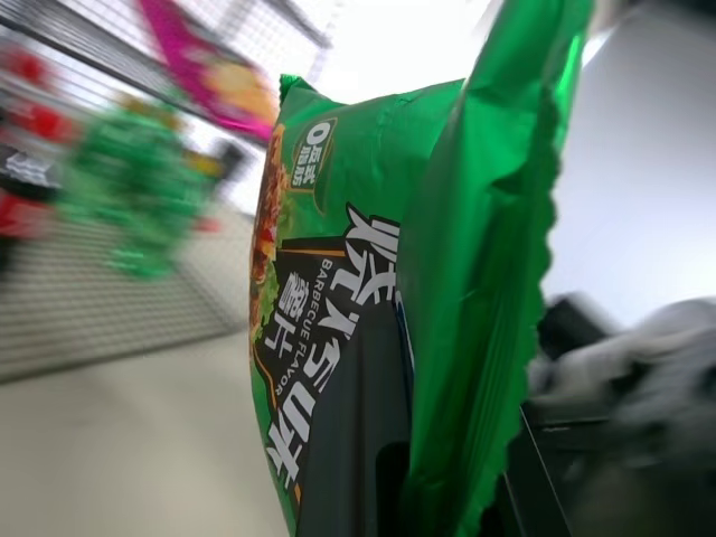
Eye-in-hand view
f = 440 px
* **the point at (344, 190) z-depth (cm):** 12.4
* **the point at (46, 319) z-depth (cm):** 37.2
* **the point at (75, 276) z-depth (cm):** 44.3
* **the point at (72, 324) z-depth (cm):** 38.5
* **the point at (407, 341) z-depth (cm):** 7.5
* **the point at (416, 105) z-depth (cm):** 10.9
